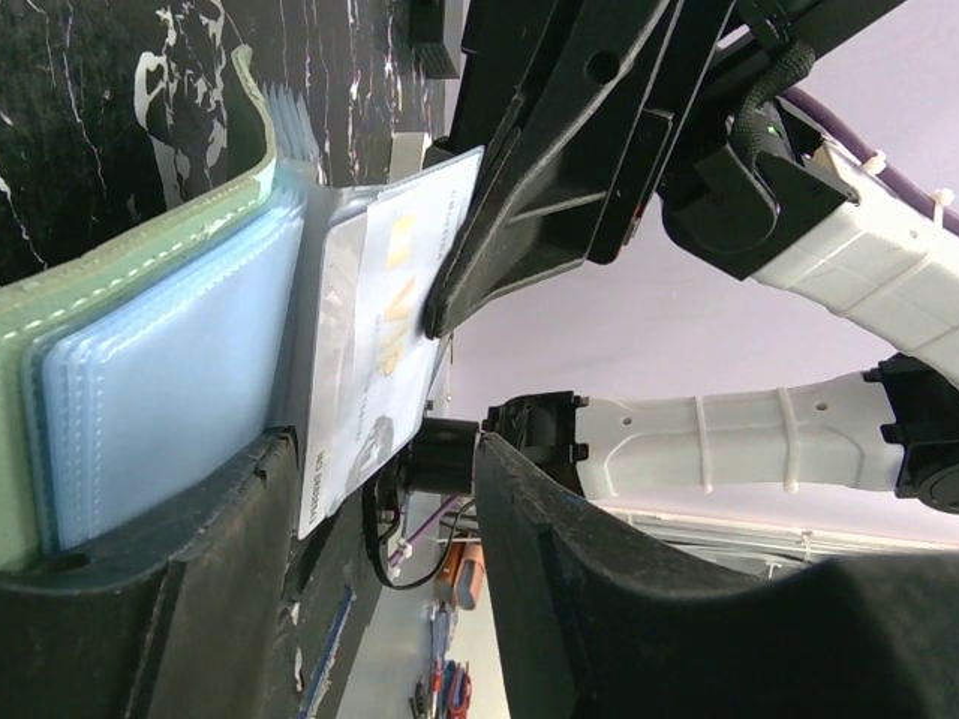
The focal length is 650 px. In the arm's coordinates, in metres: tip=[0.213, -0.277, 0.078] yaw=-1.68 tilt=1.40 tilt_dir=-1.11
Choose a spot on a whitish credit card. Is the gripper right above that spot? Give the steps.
Whitish credit card: pixel (376, 346)
Going straight down, the gripper lands at: (337, 438)
Error right in the image ≈ 0.009 m
Error up in the image ≈ 0.021 m
Image right, in the arm's axes = (cos(yaw), sin(yaw)) = (cos(-1.68), sin(-1.68)) = (-0.109, -0.994)
Image up, in the arm's axes = (-sin(yaw), cos(yaw)) = (0.994, -0.109)
Move = error right · image right + error up · image up = 0.009 · (-0.109, -0.994) + 0.021 · (0.994, -0.109) = (0.020, -0.011) m
Goal = tip + move = (0.213, -0.277) + (0.020, -0.011) = (0.233, -0.288) m
Distance to move = √(0.020² + (-0.011)²) = 0.023 m
Lined up (within 0.02 m)? 0.023 ≥ 0.02, so no
